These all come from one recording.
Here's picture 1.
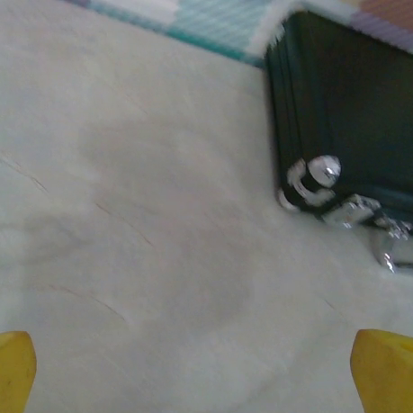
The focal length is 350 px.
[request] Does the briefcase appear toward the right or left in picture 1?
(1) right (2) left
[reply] 1
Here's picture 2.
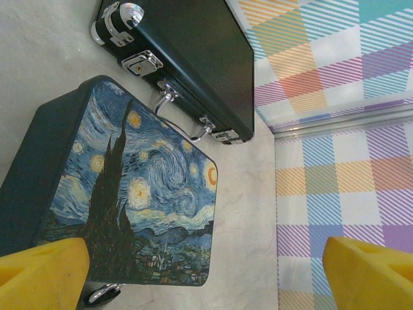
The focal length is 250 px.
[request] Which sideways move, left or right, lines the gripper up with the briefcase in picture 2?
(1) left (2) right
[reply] 1
